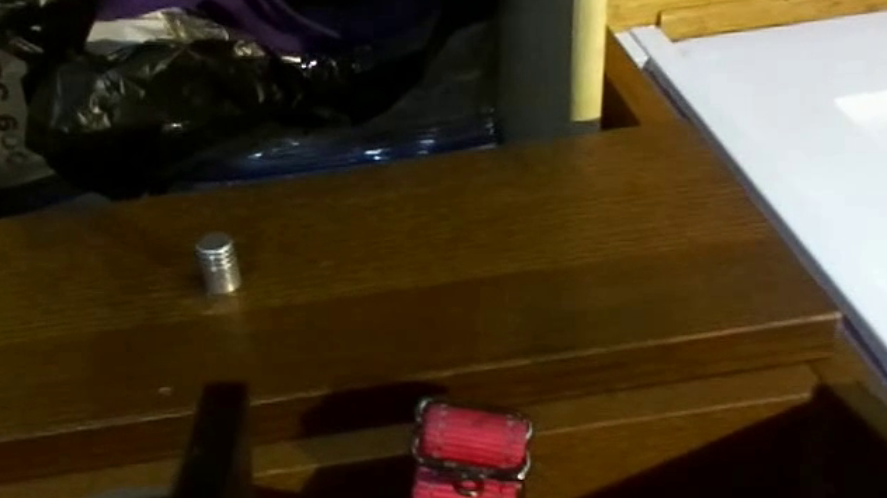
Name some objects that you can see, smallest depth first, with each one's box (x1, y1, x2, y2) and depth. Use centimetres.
- small silver metal cylinder: [195, 231, 241, 296]; 31.9 cm
- black plastic bag: [25, 17, 495, 198]; 48.5 cm

